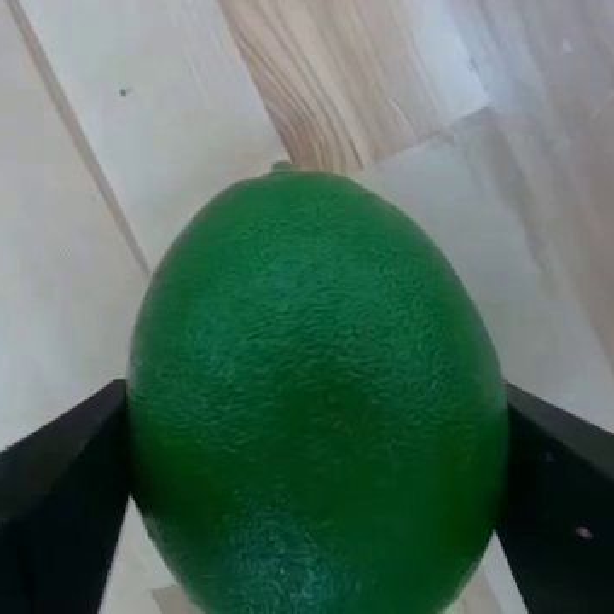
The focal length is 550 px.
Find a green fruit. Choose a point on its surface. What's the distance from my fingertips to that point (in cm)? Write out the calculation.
Where the fingertips would meet: at (287, 403), depth ≈ 10.9 cm
Green fruit: at (321, 417), depth ≈ 7.7 cm
Ahead = object depth - fingertip depth = 7.7 - 10.9 = -3.2 cm
Right of the fingertips ≈ 0.2 cm
Down from the fingertips ≈ -0.3 cm
Distance = sqrt(ahead^2 + right^2 + down^2) = sqrt((-3.2)^2 + 0.2^2 + (-0.3)^2) = 3.2 cm
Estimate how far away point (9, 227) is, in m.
0.15
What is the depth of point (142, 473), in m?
0.09
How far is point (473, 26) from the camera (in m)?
0.12
